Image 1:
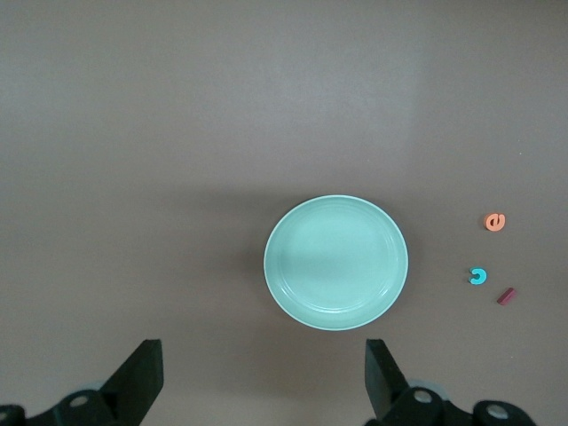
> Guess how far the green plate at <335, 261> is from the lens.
roughly 49.4 centimetres
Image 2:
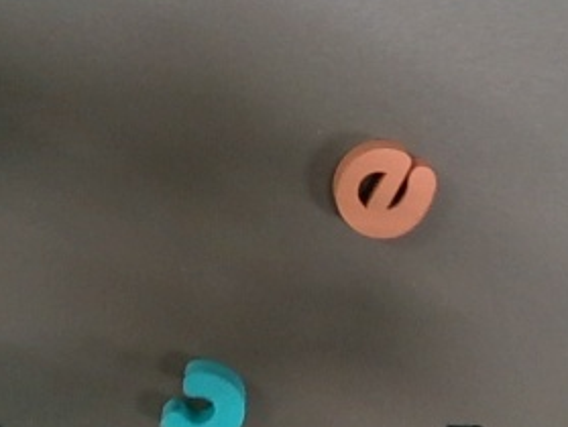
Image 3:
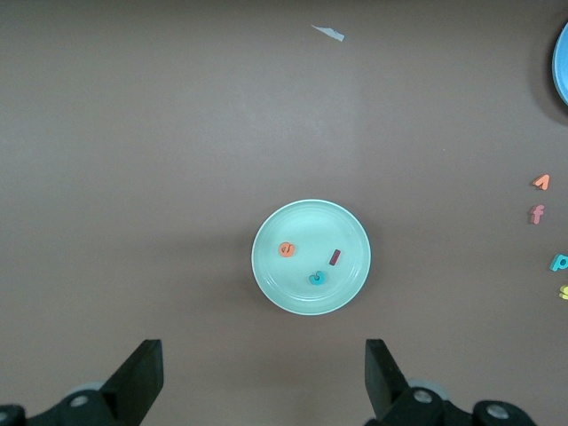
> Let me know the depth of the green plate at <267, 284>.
roughly 58.2 centimetres
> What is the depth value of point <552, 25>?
roughly 55.2 centimetres
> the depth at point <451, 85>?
roughly 56.2 centimetres
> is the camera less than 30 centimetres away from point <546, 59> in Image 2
yes
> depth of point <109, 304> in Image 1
roughly 53.0 centimetres
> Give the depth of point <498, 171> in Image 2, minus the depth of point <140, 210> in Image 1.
-27.9 centimetres
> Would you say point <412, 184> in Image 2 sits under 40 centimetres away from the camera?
yes
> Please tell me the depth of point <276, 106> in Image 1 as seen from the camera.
roughly 45.6 centimetres
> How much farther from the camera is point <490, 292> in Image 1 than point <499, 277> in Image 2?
27.0 centimetres
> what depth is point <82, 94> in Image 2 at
roughly 20.2 centimetres
